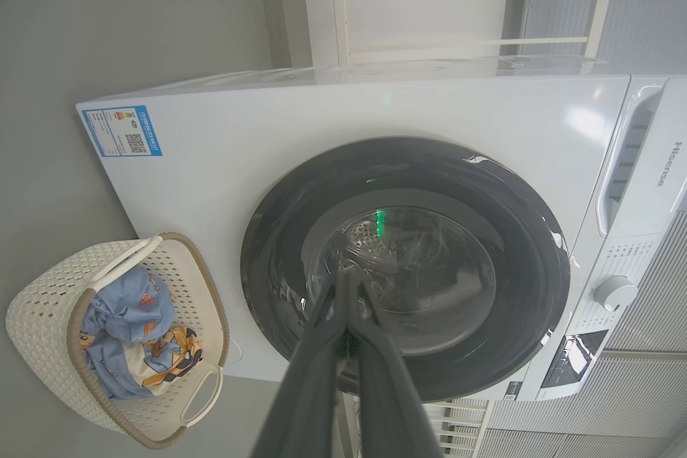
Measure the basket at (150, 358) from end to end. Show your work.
Real size ~ 29.8 cm
Endpoints: (74, 254), (197, 421)
Apparent size = sqrt((197 - 74)**2 + (421 - 254)**2) = 207 px
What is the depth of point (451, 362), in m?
0.512
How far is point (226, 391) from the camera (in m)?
0.814
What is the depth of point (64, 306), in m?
0.323
